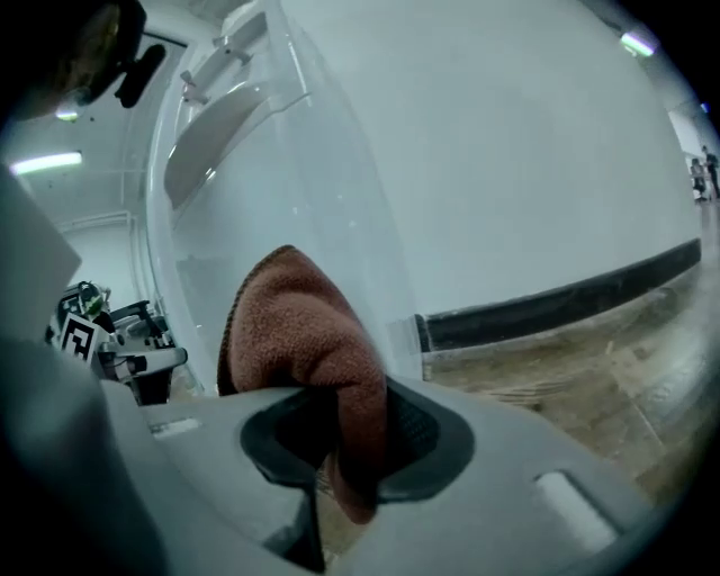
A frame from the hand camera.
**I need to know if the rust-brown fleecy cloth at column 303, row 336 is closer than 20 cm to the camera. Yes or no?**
yes

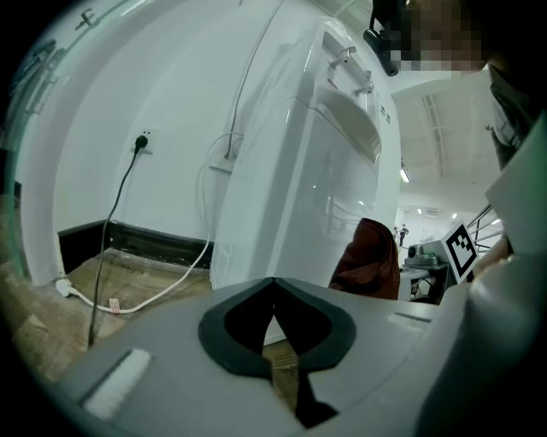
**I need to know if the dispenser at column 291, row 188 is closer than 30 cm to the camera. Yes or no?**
yes

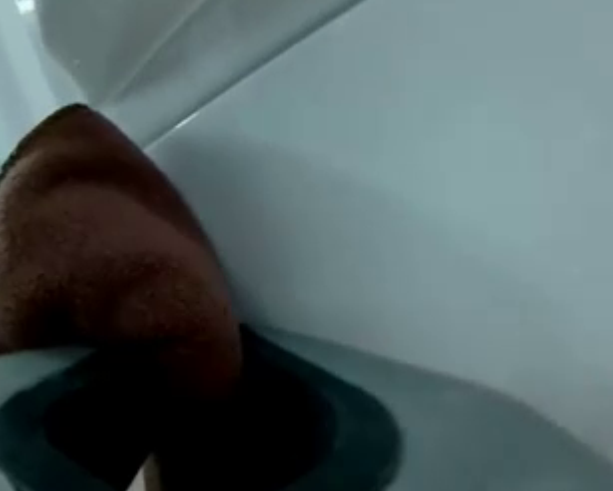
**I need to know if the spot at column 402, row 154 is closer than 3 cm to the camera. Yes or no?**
no

